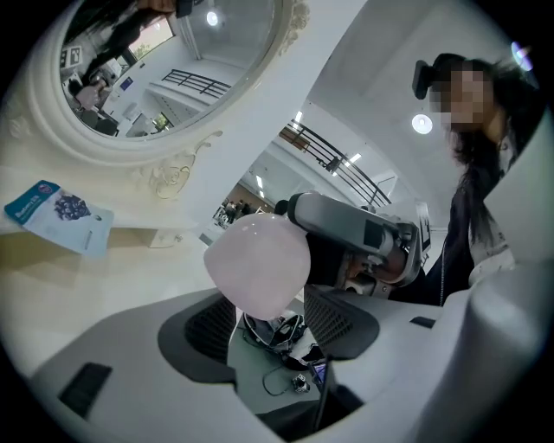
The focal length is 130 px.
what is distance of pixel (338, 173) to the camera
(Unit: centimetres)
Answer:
334.2
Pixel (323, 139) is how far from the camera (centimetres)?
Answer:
318.1
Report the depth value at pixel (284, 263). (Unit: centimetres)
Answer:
7.4
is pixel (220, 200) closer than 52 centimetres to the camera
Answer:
no
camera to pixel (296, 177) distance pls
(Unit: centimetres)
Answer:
320.6
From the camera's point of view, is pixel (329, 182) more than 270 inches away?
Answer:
no
